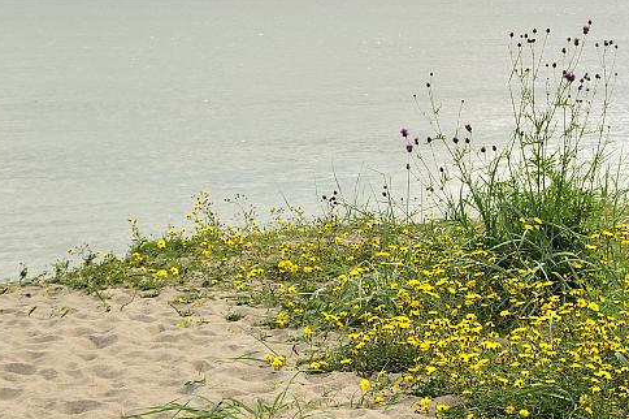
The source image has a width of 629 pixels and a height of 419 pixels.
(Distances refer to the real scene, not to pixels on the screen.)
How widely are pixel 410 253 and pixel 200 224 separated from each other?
237 centimetres

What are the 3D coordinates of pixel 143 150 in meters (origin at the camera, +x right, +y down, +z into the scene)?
(-3.08, -1.08, 19.35)

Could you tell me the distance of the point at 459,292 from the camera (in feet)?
18.7

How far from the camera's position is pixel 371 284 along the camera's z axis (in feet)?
20.1

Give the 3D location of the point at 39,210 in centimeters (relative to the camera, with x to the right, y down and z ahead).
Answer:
(-359, 2, 1419)

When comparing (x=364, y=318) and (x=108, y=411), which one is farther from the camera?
(x=364, y=318)

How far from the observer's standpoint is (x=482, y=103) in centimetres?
2601

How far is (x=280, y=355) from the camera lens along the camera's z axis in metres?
5.39

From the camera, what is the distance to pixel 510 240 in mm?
5957

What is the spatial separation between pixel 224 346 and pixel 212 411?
109 centimetres

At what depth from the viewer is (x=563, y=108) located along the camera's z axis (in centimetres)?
650

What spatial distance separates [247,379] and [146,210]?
901cm

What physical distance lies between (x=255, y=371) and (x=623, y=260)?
7.23 feet

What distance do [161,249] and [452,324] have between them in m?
3.20

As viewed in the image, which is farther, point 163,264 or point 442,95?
point 442,95

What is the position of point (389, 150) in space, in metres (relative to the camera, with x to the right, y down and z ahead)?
(1.36, -1.07, 18.17)

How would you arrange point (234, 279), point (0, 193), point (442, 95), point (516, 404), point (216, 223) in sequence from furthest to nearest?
point (442, 95) → point (0, 193) → point (216, 223) → point (234, 279) → point (516, 404)

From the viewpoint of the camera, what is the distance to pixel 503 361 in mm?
4847

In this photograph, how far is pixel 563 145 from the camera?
6296 mm

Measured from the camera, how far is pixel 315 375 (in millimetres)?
5105

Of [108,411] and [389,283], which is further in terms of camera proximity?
[389,283]

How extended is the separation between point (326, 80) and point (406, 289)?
28596 mm

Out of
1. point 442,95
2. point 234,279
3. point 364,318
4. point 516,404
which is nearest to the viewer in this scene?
point 516,404
